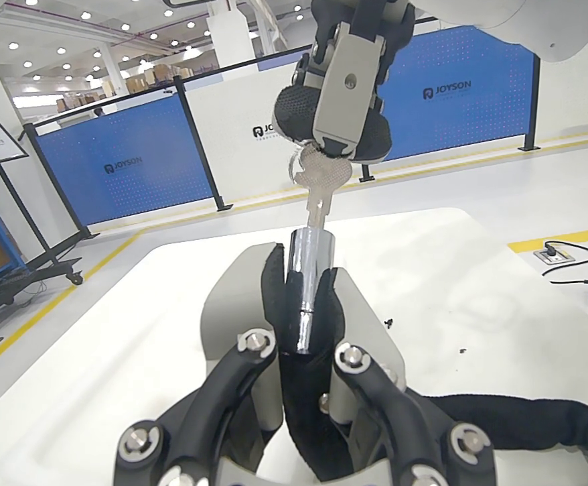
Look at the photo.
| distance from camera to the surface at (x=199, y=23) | 5.227 meters |
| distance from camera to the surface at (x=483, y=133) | 2.803 meters |
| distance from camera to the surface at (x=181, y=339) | 0.305 meters |
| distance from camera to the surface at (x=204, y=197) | 3.267 meters |
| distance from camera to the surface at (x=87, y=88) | 5.247 meters |
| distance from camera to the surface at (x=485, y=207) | 1.991 meters |
